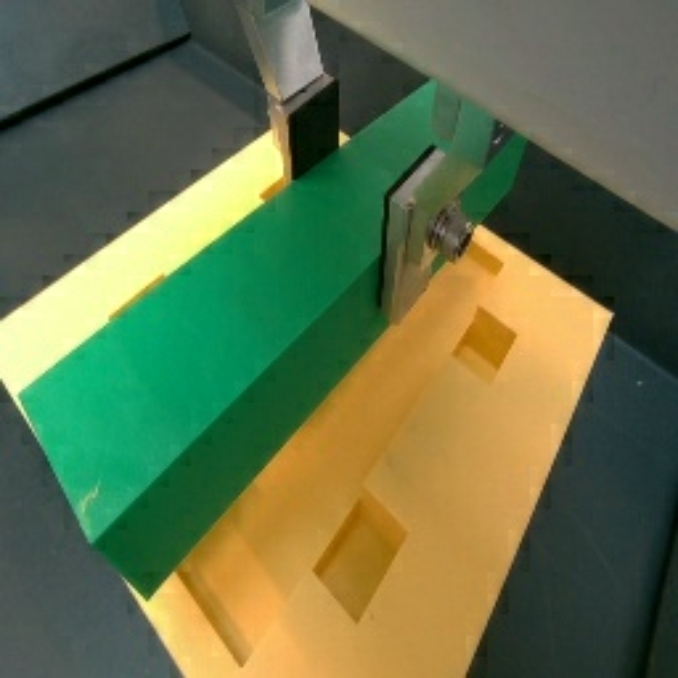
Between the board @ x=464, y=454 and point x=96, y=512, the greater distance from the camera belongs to the board @ x=464, y=454.
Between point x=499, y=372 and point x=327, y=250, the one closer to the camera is point x=327, y=250.
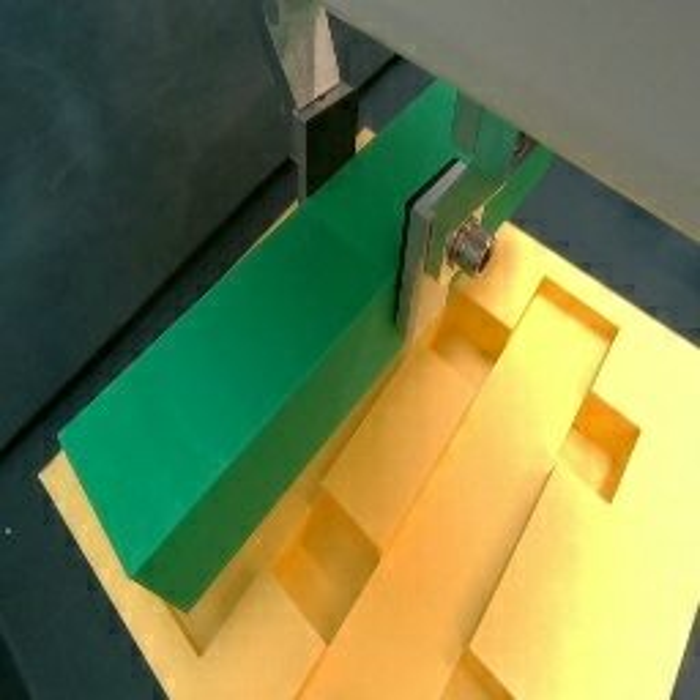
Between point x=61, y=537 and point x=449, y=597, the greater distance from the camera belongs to point x=61, y=537.
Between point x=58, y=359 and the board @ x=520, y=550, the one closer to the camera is the board @ x=520, y=550.
